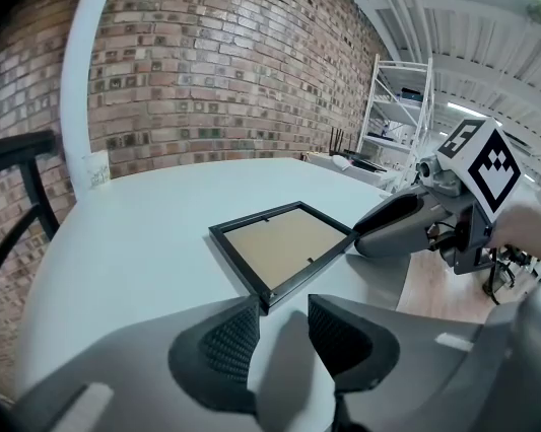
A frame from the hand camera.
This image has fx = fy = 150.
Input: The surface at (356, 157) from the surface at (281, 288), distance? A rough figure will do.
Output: 136 cm
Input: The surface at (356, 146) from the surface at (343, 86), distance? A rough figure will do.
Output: 75 cm
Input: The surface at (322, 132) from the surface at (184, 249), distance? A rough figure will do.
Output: 135 cm
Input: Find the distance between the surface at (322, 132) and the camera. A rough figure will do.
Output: 116 cm
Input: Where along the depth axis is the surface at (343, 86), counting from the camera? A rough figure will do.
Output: 104 cm
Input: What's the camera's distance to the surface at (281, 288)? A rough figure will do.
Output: 11 cm
